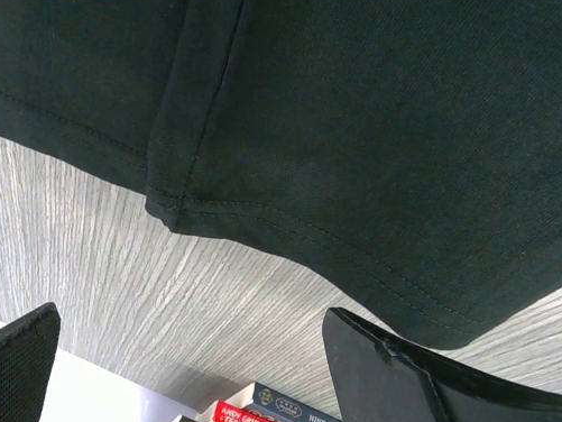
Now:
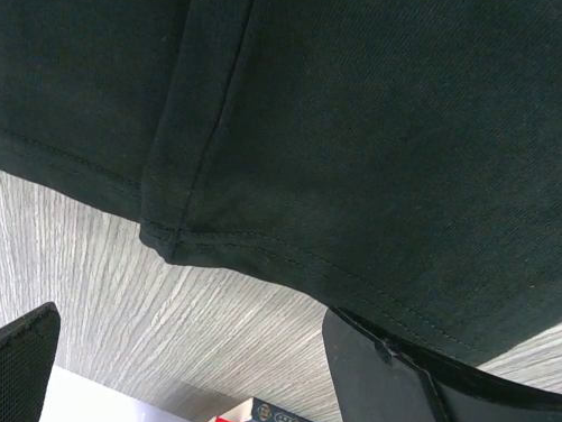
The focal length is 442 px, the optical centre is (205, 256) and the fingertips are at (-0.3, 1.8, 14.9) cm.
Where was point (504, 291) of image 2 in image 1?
[497, 259]
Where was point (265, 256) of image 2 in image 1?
[266, 227]
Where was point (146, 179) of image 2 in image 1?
[152, 144]
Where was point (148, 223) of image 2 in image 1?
[153, 190]
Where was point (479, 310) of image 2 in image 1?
[473, 278]
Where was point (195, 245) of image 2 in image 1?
[199, 213]
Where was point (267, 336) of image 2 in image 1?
[269, 315]
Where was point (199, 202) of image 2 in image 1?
[202, 169]
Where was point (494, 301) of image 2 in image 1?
[487, 269]
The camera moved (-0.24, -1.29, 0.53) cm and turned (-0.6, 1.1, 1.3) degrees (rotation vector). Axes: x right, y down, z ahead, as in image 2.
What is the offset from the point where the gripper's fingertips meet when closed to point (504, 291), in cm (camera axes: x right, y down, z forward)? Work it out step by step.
Same point in image 1: (497, 259)
Lens distortion: small
Without the rotation = (497, 259) rotated by (0.6, -1.1, -1.3) degrees = (485, 248)
Disparity in y = 248 − 291 = -43 px
Pixels from centre = 248 − 256 = -8 px
Depth = (focal length × move down − pixels from centre × move ahead) ÷ disparity = (442 × (-1.29) − (-8) × 0.53) ÷ (-43) = (-570.18 − (-4.24)) ÷ (-43) = -565.94 ÷ (-43) = 13.2 cm
Right of the camera ≈ 9.1 cm
Down from the camera ≈ 1.1 cm
From the fingertips = (right, down, depth) − fingertips = (9.1, 1.1, 13.2) − (-0.3, 1.8, 14.9) = (9.4, -0.7, -1.7) cm
If I closed now, would that point be between the fingertips? no
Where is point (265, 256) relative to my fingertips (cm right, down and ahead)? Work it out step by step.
Same point in image 1: (266, 227)
Lens distortion: small
Without the rotation = (266, 227) rotated by (0.6, -1.1, -1.3) degrees = (257, 221)
Disparity in y = 221 − 256 = -35 px
Pixels from centre = 221 − 256 = -35 px
Depth = (focal length × move down − pixels from centre × move ahead) ÷ disparity = (442 × (-1.29) − (-35) × 0.53) ÷ (-35) = (-570.18 − (-18.55)) ÷ (-35) = -551.63 ÷ (-35) = 15.8 cm
Right of the camera = (x − centre x) × depth ÷ focal length = (265 − 205) × 15.8 ÷ 442 = 2.1 cm
Down from the camera = (y − centre y) × depth ÷ focal length = (256 − 256) × 15.8 ÷ 442 = 0.0 cm
From the fingertips = (right, down, depth) − fingertips = (2.1, 0.0, 15.8) − (-0.3, 1.8, 14.9) = (2.4, -1.8, 0.9) cm
If I closed now, would that point be between the fingertips? no
